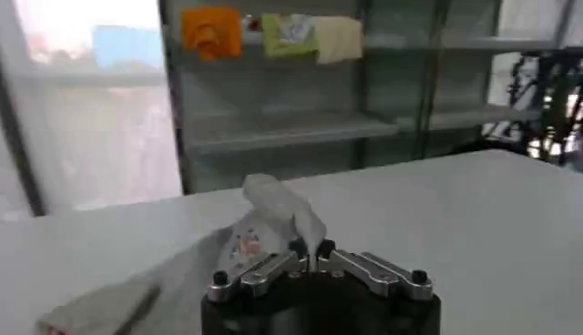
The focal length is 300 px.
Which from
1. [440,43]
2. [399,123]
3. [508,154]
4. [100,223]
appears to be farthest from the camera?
[399,123]

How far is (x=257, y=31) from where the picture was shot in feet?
3.391

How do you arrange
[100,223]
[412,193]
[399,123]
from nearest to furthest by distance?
[100,223], [412,193], [399,123]

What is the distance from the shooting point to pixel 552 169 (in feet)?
2.234

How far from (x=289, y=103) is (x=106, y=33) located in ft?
2.883

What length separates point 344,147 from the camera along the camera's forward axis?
5.485ft

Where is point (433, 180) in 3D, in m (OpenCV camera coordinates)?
(0.290, 0.019, 0.618)

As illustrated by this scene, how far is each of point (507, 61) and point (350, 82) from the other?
1204 millimetres

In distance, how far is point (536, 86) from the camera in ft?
6.185

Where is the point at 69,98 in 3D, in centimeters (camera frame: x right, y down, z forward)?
(-103.2, -33.6, 138.0)

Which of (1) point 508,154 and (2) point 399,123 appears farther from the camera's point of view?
(2) point 399,123

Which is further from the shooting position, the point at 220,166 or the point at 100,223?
the point at 220,166

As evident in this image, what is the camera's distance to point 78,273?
1.149 feet

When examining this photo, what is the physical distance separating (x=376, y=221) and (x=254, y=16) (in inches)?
47.89

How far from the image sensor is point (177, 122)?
906 millimetres

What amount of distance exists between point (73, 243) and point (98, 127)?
126.5 centimetres

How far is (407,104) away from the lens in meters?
1.556

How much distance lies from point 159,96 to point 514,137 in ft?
7.738

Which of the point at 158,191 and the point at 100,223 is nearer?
the point at 100,223

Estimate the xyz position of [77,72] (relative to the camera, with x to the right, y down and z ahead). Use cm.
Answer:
(-97.5, -45.0, 135.3)

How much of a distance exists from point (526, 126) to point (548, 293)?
2.142 meters

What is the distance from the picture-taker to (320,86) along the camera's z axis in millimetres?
1539

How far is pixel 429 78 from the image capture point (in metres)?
1.184
